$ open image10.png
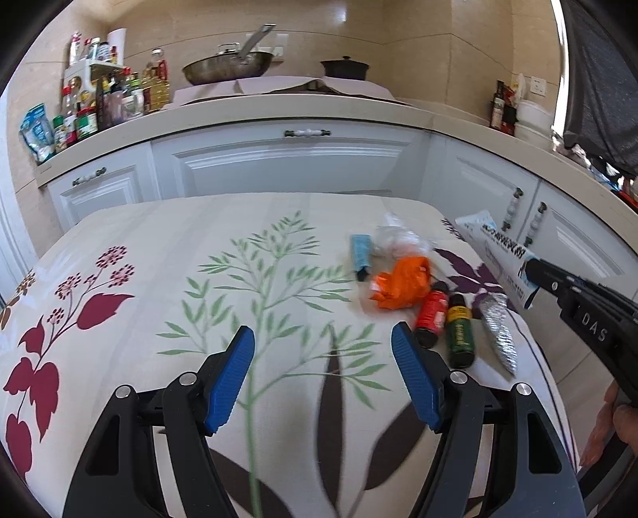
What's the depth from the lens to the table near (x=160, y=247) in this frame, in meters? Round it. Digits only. 0.26
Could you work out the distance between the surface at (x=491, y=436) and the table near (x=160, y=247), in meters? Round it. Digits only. 0.39
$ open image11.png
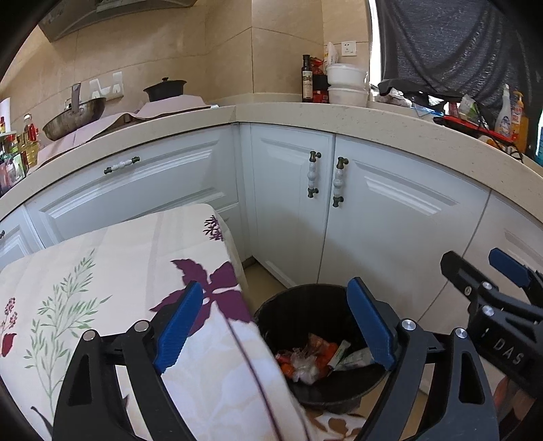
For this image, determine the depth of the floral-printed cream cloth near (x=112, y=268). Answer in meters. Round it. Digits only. 0.23
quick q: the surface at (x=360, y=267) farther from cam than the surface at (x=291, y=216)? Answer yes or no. no
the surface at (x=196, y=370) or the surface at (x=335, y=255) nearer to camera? surface at (x=196, y=370)
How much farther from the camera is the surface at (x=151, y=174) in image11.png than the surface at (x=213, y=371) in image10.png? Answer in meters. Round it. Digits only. 0.47
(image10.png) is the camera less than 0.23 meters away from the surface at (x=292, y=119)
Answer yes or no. no
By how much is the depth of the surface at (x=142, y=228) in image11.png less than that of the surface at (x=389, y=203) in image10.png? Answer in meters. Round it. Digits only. 0.08
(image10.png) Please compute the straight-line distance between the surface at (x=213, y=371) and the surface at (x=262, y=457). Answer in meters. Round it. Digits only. 0.08
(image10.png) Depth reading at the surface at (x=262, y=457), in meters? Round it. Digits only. 0.11
